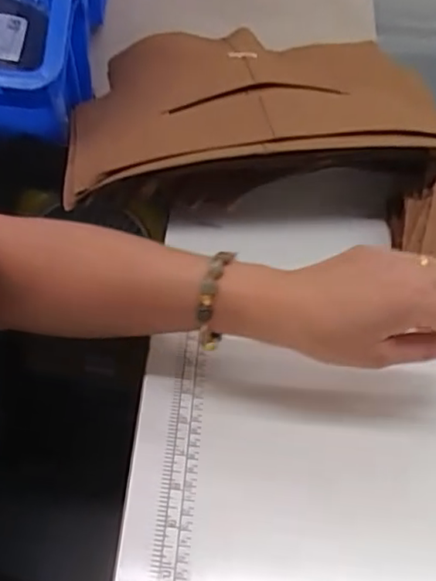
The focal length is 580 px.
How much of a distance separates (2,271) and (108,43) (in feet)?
1.765

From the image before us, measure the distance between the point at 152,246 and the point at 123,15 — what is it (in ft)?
1.717

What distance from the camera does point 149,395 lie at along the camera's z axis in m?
0.410

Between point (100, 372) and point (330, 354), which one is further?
point (100, 372)

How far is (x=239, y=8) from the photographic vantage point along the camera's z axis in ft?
2.671

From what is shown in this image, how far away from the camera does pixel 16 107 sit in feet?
1.880

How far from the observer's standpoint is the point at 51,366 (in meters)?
0.921

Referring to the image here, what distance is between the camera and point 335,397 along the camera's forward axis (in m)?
0.434

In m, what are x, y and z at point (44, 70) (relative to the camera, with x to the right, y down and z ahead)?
(-0.158, -0.195, 0.545)

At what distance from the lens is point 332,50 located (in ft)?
2.623

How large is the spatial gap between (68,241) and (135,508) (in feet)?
0.598

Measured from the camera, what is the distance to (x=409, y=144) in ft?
1.737

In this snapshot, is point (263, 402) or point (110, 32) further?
point (110, 32)

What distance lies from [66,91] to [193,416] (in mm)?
414

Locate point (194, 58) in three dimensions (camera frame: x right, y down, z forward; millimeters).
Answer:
(-27, -237, 644)

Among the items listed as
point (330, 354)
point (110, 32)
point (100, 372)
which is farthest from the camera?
point (100, 372)

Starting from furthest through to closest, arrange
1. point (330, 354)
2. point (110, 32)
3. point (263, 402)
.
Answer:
1. point (110, 32)
2. point (263, 402)
3. point (330, 354)

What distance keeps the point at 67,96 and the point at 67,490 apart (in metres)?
0.624

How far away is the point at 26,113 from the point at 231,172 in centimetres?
21.3

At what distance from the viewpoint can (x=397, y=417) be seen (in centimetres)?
42.6

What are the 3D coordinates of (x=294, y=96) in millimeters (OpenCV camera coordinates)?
(68, -172, 566)

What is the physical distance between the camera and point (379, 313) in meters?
0.365
